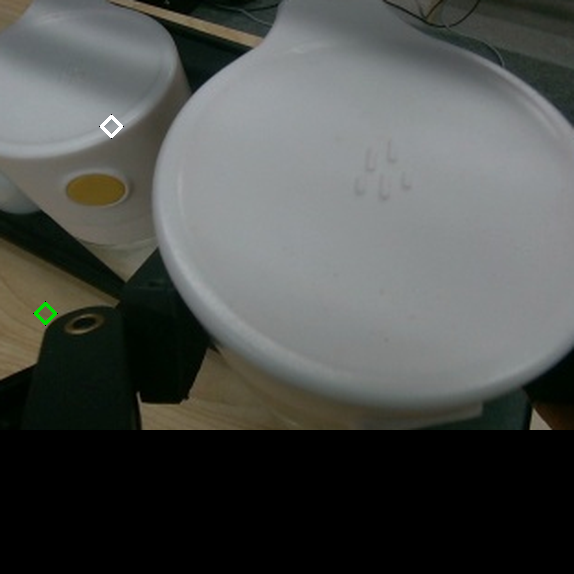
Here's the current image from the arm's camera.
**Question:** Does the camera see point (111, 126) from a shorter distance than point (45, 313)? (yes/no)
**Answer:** yes

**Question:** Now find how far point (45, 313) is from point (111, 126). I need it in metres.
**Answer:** 0.17 m

